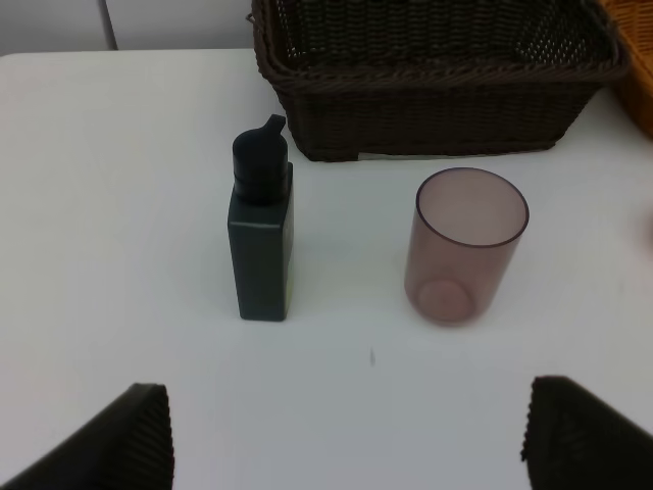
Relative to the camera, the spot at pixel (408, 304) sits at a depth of 45cm.
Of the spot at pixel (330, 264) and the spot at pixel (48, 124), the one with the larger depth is the spot at pixel (48, 124).
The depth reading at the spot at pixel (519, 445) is 38cm.
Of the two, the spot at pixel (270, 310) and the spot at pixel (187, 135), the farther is the spot at pixel (187, 135).
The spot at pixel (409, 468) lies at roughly 37cm from the camera.
